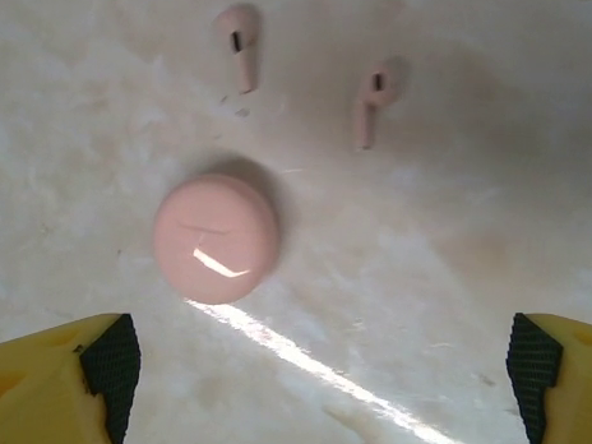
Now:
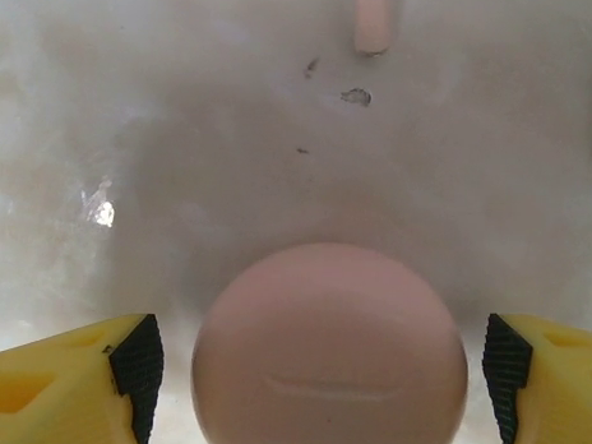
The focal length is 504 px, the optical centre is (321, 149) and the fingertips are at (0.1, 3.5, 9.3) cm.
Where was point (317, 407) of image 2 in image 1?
[199, 239]
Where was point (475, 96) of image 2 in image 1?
[293, 113]
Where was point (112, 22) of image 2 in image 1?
[148, 78]
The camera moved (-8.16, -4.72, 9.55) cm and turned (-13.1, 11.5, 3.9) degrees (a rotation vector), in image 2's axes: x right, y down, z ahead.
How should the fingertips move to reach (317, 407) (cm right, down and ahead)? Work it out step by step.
Same point in image 1: (199, 239)
Lens distortion: small
With the camera's turn undone = (199, 239) rotated by (13.1, -11.5, -3.9) degrees = (91, 137)
Shift in y = 137 - 407 = -270 px
Pixels from centre = 137 - 149 = -12 px
Depth = (focal length × move down - pixels from centre × move ahead) / shift = (504 × (-4.72) - (-12) × 9.55) / (-270) = (-2378.88 - (-114.6)) / (-270) = -2264.28 / (-270) = 8.4 cm
Right of the camera = (x - centre x) × depth / focal length = (317 - 321) × 8.4 / 504 = -0.1 cm
Down from the camera = (y - centre y) × depth / focal length = (407 - 149) × 8.4 / 504 = 4.3 cm
From the fingertips = (right, down, depth) - fingertips = (-0.1, 4.3, 8.4) - (0.1, 3.5, 9.3) = (-0.2, 0.8, -0.9) cm
Between the fingers? yes
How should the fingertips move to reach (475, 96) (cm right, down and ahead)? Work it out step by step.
Same point in image 1: (293, 113)
Lens distortion: small
With the camera's turn undone = (293, 113) rotated by (13.1, -11.5, -3.9) degrees = (178, -5)
Shift in x = 178 - 475 = -297 px
Pixels from centre = 178 - 321 = -143 px
Depth = (focal length × move right - pixels from centre × move ahead) / shift = (504 × (-8.16) - (-143) × 9.55) / (-297) = (-4112.64 - (-1365.65)) / (-297) = -2746.99 / (-297) = 9.2 cm
Right of the camera = (x - centre x) × depth / focal length = (475 - 321) × 9.2 / 504 = 2.8 cm
Down from the camera = (y - centre y) × depth / focal length = (96 - 149) × 9.2 / 504 = -1.0 cm
From the fingertips = (right, down, depth) - fingertips = (2.8, -1.0, 9.2) - (0.1, 3.5, 9.3) = (2.7, -4.5, -0.1) cm
Between the fingers? no
